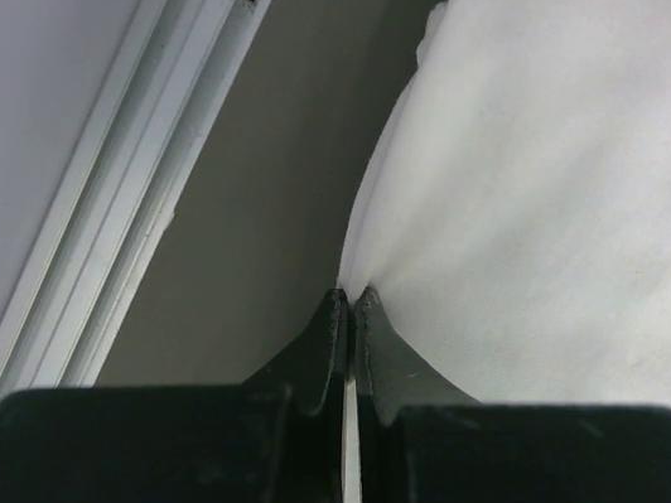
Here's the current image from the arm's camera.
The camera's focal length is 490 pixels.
How far is the white cloth at (570, 188) from me, looking through this camera in cm?
Roughly 15 cm.

please estimate depth for the aluminium rail at (130, 214)
(in cm)
Roughly 17 cm.

Distance from the aluminium rail at (130, 214) to point (312, 196) in cm?
Roughly 6 cm.

Is it the case that point (54, 203) is closer to the camera than point (423, 351)? Reply YES or NO.
NO.

